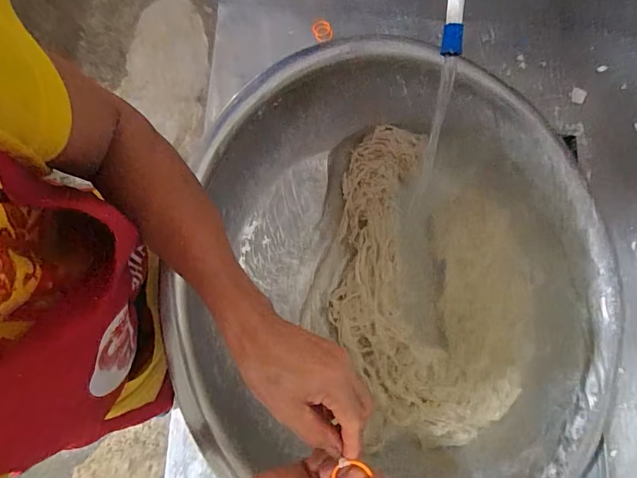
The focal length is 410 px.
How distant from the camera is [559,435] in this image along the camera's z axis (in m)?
0.692

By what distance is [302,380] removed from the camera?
31.9cm

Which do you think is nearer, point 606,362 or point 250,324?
point 250,324

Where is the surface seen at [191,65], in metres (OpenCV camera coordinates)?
(-0.525, -0.715, 1.700)

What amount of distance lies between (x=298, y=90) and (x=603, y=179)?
685 millimetres

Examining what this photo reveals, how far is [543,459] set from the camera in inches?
26.68

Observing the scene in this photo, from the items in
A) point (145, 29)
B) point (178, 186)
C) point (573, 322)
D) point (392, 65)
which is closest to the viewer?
point (178, 186)

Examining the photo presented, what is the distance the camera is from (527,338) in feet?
2.545

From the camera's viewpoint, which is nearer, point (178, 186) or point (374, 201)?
point (178, 186)

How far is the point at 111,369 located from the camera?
1.214 ft

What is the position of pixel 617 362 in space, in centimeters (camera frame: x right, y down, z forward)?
(51.3, 21.2, 70.9)

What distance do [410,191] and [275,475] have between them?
1.828ft

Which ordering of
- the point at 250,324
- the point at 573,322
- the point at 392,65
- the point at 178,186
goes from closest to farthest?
1. the point at 250,324
2. the point at 178,186
3. the point at 392,65
4. the point at 573,322

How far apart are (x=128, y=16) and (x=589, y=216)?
5.968 feet

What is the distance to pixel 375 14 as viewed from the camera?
800 mm

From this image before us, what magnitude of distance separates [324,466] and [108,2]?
1967 millimetres

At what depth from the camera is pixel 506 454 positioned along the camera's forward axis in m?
0.711

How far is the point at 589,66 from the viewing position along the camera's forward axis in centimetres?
85.2

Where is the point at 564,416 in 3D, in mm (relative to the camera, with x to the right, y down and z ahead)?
(421, 303, 706)

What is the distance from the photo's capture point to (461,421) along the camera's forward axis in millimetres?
726

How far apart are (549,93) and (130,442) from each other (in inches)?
64.95

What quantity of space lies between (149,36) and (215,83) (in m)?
1.172
